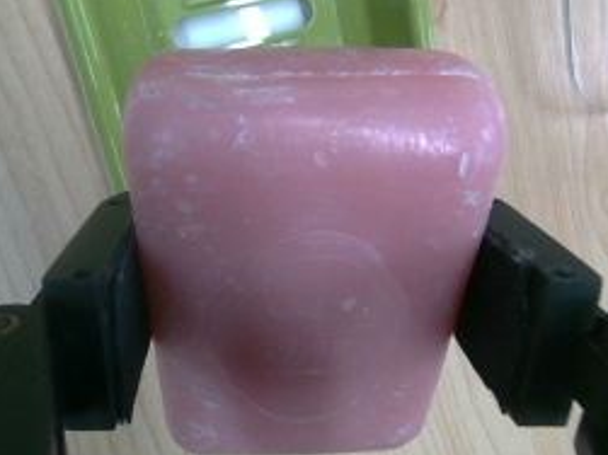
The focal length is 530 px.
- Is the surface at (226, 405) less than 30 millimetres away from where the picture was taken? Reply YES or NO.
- NO
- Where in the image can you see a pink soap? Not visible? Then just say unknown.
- (306, 248)
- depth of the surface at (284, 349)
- 81 millimetres
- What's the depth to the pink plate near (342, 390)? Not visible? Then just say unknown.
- unknown
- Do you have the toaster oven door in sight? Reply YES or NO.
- NO
